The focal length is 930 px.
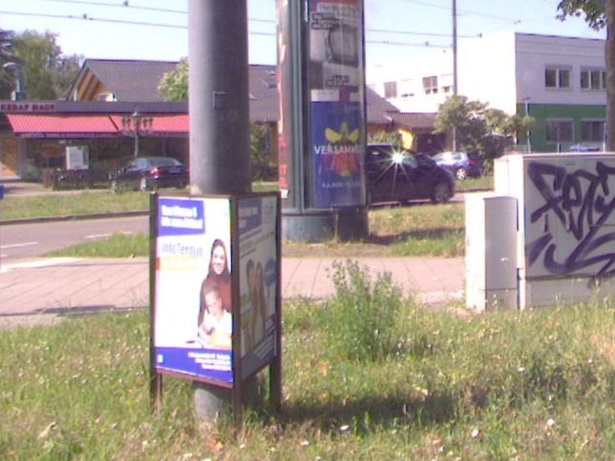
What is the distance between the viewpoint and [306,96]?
15.5m

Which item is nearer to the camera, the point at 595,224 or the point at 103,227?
the point at 595,224

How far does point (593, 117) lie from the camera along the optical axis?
6823cm

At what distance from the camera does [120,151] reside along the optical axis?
51.4 metres

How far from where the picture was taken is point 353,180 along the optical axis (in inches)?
619

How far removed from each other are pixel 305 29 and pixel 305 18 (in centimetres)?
20

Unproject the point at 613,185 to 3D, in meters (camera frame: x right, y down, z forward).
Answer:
(2.85, -0.38, 8.37)

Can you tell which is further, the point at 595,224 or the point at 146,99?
the point at 146,99

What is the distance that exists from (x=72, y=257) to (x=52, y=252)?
613mm

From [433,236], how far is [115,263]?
5.26 metres

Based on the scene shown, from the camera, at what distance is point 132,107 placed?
165ft

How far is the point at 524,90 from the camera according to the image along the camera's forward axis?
64.6 meters

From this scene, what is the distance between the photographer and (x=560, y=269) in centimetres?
837

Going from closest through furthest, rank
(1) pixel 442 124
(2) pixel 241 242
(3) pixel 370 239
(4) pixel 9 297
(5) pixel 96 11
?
(2) pixel 241 242, (4) pixel 9 297, (3) pixel 370 239, (5) pixel 96 11, (1) pixel 442 124

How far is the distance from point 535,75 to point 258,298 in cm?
6349

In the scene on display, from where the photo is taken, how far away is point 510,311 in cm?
809

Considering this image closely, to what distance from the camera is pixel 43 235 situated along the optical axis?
1850 centimetres

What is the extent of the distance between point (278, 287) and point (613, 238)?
443 centimetres

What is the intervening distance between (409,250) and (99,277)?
4.91m

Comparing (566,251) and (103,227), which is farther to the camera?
(103,227)

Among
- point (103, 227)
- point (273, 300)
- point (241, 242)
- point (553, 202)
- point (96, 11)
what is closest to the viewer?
point (241, 242)

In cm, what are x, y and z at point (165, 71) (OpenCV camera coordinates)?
(-900, -999, 6231)

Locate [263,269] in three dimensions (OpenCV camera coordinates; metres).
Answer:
(-0.21, 0.19, 4.92)
